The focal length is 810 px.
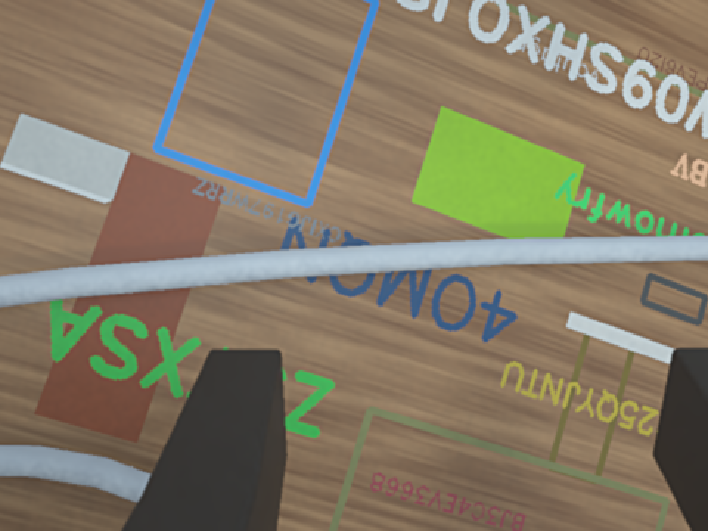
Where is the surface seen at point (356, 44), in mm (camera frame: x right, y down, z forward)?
(0, -47, 171)

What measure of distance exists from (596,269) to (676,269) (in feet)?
0.068

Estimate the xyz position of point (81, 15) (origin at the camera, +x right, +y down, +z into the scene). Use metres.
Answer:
(-0.053, -0.049, 0.158)

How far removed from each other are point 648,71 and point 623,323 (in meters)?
0.059

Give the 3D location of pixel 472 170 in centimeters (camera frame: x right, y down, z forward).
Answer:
(2.6, -2.1, 17.6)

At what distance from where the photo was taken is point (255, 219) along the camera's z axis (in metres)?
0.164

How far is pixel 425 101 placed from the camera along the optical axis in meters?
0.174

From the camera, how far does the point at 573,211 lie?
0.593 ft

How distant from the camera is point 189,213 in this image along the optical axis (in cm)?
16.1

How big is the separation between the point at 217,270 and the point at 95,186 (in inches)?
1.13

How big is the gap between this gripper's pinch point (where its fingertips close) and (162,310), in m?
0.076

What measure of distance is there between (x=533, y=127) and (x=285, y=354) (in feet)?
0.245

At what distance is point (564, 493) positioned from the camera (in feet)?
0.581

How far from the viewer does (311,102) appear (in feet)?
0.550

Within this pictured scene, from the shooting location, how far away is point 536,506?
6.90 inches

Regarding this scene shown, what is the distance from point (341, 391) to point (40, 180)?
0.072m

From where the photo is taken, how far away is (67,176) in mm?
156

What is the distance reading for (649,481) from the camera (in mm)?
182

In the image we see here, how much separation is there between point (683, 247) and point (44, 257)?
0.136 meters

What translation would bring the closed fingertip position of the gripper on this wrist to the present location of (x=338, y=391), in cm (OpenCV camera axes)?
(-1.9, 0.8, 6.2)
